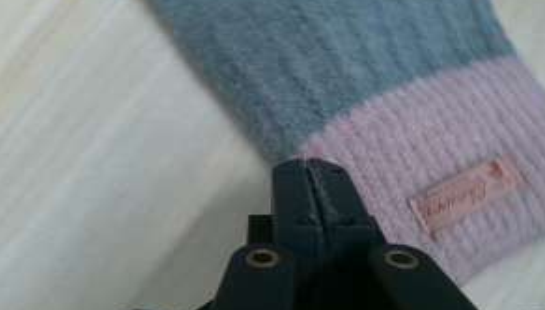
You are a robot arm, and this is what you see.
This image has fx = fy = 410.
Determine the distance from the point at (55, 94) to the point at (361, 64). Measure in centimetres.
roughly 9.4 centimeters
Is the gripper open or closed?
The gripper looks closed, with its two jaws together.
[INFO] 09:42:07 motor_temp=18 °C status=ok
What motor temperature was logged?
The logged motor temperature was 18 °C.
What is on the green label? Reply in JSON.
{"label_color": "pinkish-brown, not green", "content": "cursive-style writing"}
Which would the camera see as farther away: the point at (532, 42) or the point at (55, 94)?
the point at (532, 42)
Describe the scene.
A ribbed knit item, part grey-blue and part pink, lies on a pale surface that looks like light wood. A small pinkish-brown label with writing is attached to the pink section. Black gripper jaws reach in from the bottom of the view, over the edge of the knit.
